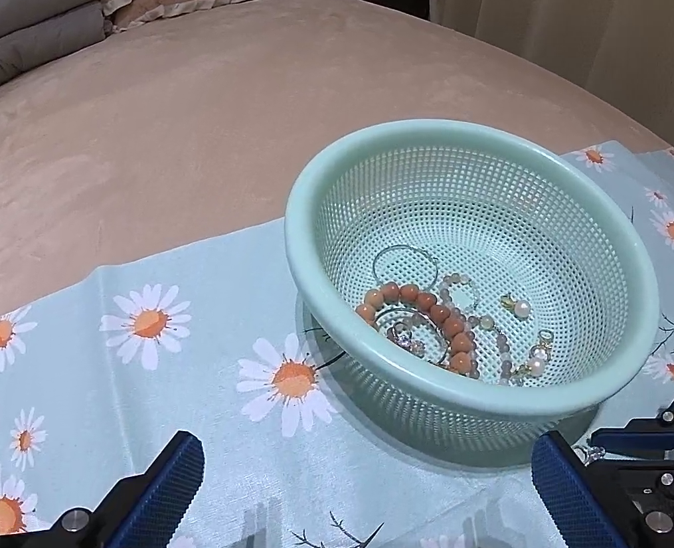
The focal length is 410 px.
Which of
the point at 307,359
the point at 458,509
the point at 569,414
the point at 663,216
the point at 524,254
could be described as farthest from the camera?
the point at 663,216

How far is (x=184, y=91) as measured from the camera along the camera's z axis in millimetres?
489

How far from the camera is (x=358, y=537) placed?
0.162 m

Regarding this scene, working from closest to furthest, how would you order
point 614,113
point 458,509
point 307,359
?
point 458,509, point 307,359, point 614,113

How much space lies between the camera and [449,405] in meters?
0.139

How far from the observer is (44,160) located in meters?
0.388

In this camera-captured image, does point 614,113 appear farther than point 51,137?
Yes

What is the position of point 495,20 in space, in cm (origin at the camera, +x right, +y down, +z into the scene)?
(54.8, -95.1, 121.0)

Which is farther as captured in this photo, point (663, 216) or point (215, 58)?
point (215, 58)

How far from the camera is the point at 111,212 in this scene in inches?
12.09

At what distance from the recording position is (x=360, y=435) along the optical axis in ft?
0.647

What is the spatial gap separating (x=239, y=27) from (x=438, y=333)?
2.706 ft

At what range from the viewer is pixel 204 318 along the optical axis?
0.782 ft

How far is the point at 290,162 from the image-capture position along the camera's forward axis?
1.172ft

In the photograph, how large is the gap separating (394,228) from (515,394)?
0.176 meters

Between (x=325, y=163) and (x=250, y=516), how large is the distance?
0.188 meters

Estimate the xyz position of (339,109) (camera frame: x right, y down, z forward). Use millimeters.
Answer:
(1, -185, 435)

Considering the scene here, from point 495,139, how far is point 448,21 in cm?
147.8

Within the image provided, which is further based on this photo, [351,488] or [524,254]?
[524,254]

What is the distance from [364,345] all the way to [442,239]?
0.167m

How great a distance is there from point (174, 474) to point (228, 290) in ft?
0.554

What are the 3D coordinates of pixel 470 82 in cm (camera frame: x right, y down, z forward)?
(18.7, -28.4, 53.0)

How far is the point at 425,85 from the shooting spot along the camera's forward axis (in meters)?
0.505
